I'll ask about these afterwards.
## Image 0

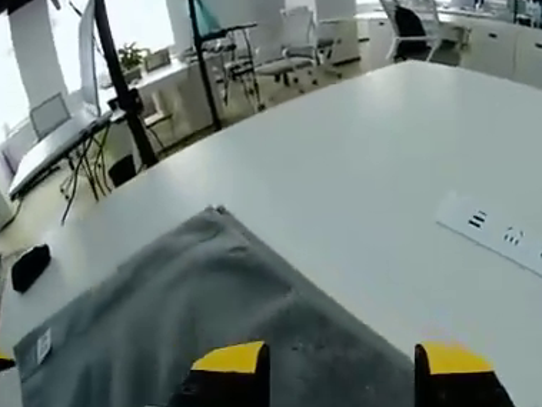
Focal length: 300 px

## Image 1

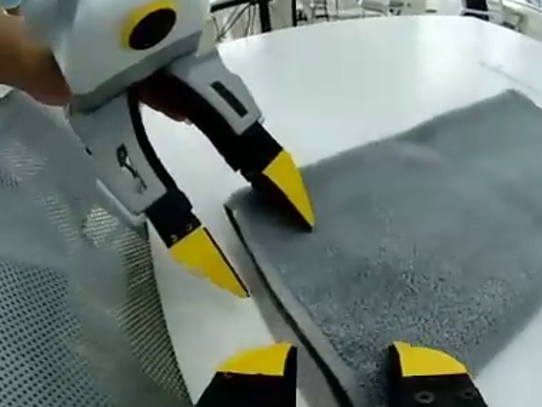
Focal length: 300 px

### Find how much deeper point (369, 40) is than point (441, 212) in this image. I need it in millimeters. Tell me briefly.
by 363 mm

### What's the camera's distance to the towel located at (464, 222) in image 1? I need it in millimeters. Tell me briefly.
Roughly 166 mm from the viewpoint.

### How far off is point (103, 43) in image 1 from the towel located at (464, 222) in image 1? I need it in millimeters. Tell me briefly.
Somewhere around 219 mm.

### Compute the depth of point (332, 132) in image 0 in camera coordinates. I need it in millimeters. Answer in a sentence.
The depth is 475 mm.

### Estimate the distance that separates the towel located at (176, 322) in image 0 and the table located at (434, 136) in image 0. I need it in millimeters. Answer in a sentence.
It's about 415 mm.

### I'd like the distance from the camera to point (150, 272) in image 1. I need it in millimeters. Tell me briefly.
Around 201 mm.

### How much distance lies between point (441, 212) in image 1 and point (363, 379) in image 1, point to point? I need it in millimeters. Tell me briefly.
Estimated: 121 mm.

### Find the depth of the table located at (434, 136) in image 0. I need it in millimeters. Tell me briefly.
Somewhere near 398 mm.

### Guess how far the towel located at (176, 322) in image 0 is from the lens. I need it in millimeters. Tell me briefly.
Maybe 250 mm.

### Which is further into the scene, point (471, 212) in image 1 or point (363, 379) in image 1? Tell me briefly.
Looks like point (471, 212) in image 1.

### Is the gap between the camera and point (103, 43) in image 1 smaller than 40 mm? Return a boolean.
False

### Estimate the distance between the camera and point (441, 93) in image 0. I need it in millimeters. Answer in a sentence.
Point (441, 93) in image 0 sits about 537 mm away.

